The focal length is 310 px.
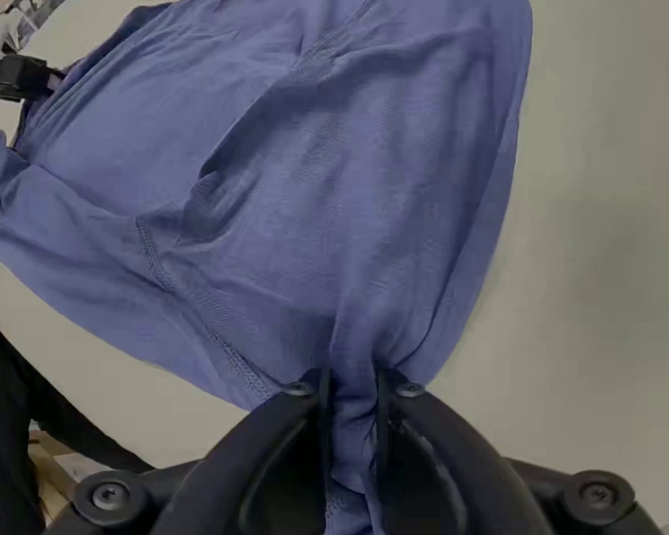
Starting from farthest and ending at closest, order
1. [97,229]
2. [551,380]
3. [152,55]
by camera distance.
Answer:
[152,55] → [97,229] → [551,380]

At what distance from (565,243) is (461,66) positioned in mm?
147

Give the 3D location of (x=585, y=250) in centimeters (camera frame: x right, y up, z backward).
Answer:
(11.4, 0.5, -11.3)

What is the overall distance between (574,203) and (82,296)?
1.149ft

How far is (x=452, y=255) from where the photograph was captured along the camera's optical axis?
16.4 centimetres

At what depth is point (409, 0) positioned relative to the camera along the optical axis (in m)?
0.21

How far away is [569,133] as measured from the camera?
12.5cm

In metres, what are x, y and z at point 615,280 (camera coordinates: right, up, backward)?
(0.129, -0.010, -0.107)

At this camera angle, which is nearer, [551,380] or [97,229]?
[551,380]

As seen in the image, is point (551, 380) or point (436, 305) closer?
point (551, 380)

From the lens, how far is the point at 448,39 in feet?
0.60

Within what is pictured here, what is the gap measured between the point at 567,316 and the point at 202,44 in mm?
373

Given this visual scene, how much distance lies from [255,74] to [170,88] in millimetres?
94

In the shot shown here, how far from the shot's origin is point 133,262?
20.8 cm

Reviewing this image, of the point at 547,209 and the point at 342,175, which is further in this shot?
the point at 342,175

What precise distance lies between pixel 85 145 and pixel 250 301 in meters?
0.27

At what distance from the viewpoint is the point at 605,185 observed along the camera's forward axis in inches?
4.56

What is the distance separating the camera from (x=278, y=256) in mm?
180

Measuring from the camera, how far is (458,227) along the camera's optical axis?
166 mm

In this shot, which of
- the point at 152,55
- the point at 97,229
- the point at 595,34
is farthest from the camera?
the point at 152,55

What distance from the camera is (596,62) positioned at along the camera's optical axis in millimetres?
129

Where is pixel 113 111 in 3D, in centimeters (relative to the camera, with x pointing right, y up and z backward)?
(-23.8, 15.8, -25.3)

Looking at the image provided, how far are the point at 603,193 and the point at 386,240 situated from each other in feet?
0.39
